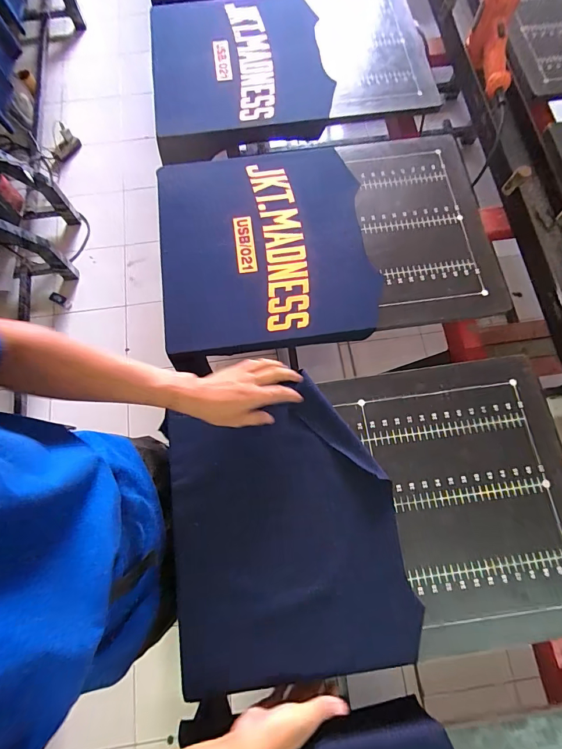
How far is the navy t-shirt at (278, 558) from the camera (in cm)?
53.8
